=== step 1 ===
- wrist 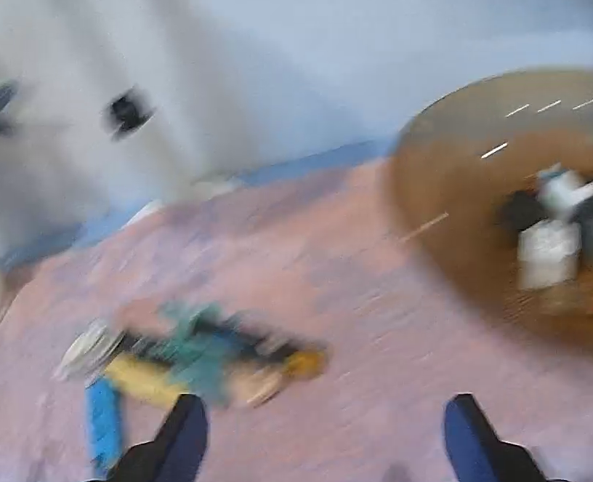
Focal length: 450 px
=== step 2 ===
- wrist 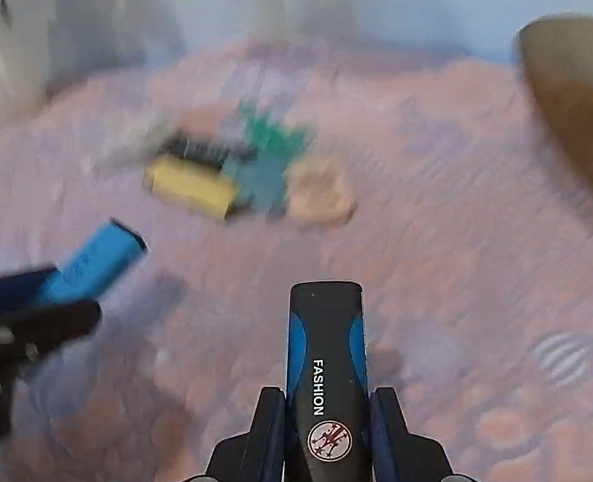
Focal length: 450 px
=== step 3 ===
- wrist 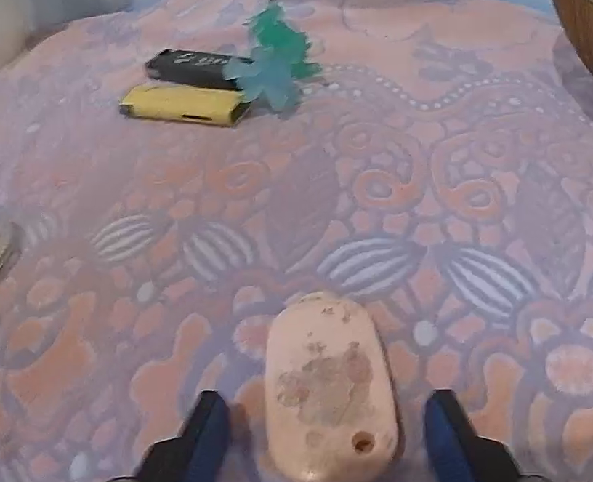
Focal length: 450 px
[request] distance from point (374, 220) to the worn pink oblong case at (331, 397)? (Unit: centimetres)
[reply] about 7.6 centimetres
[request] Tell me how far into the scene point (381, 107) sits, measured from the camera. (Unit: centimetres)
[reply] about 21.6 centimetres
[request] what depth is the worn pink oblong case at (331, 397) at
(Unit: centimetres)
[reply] about 10.9 centimetres
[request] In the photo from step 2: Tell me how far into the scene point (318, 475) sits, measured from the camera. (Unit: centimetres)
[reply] about 9.8 centimetres
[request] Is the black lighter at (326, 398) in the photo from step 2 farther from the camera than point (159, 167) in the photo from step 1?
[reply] no
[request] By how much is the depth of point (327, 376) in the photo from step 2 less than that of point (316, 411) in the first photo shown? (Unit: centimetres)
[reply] 13.1 centimetres
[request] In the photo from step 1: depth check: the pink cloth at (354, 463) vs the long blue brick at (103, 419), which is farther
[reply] the long blue brick
